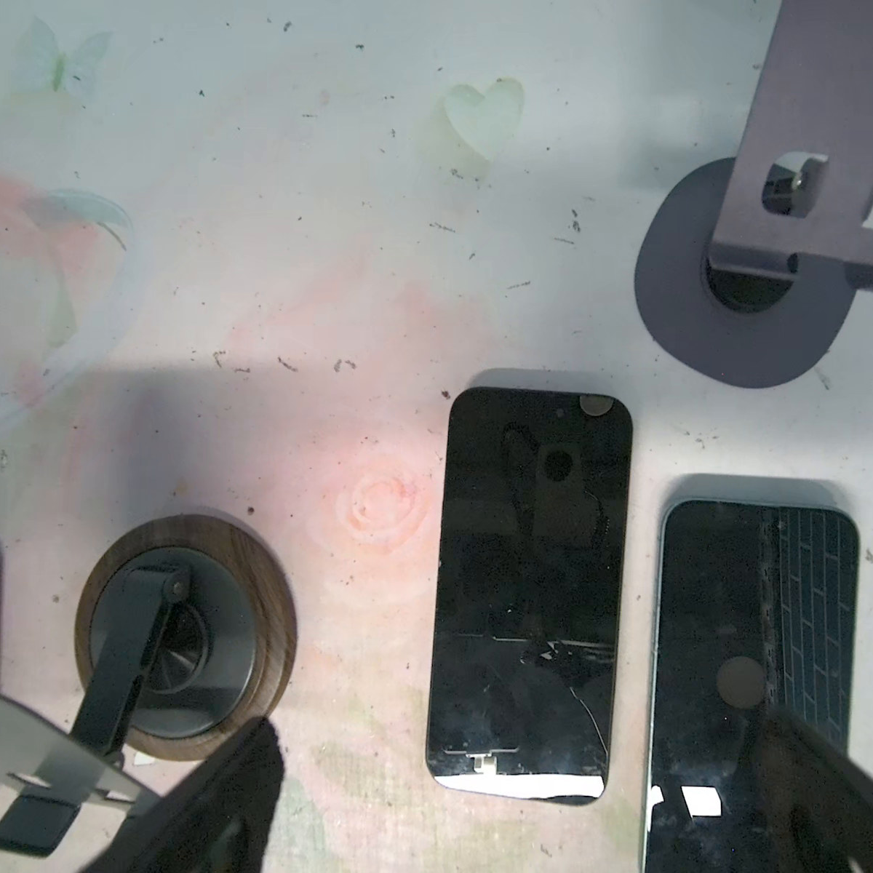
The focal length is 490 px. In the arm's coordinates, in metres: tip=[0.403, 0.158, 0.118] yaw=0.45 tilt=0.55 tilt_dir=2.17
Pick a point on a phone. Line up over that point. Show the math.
Phone: pixel (535, 483)
Spot straight below the gripper: (530, 611)
Error right in the picture ≈ 0.002 m
Error up in the picture ≈ 0.047 m
Picture right, in the arm's axes = (cos(yaw), sin(yaw)) = (cos(0.45), sin(0.45)) = (0.900, 0.435)
Picture up, in the arm's axes = (-sin(yaw), cos(yaw)) = (-0.435, 0.900)
Move = error right * picture right + error up * picture up = 0.002 * (0.900, 0.435) + 0.047 * (-0.435, 0.900) = (-0.019, 0.043) m
Goal = tip + move = (0.403, 0.158) + (-0.019, 0.043) = (0.384, 0.201) m
Distance to move = sqrt((-0.019)^2 + 0.043^2) = 0.047 m
Already lined up (within 0.02 m)? 0.047 >= 0.02, so no
